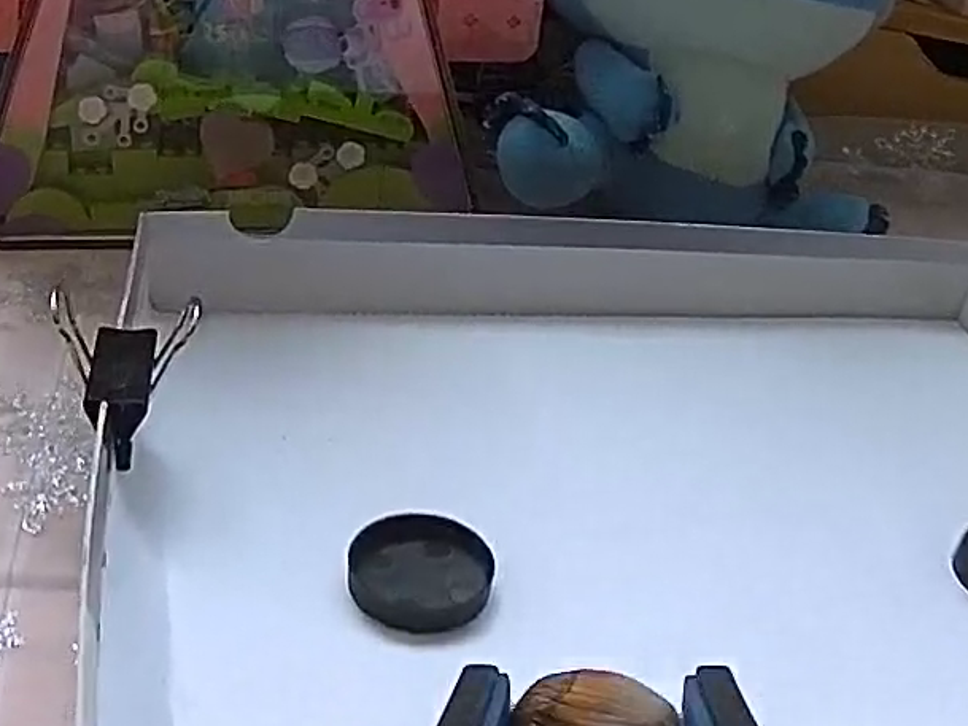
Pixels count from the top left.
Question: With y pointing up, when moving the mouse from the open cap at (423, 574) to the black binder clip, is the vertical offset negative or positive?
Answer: positive

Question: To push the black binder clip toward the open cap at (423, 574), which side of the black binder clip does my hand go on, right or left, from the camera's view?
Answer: left

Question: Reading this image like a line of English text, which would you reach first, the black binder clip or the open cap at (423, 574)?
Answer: the black binder clip

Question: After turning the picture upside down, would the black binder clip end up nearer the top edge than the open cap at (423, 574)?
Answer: no

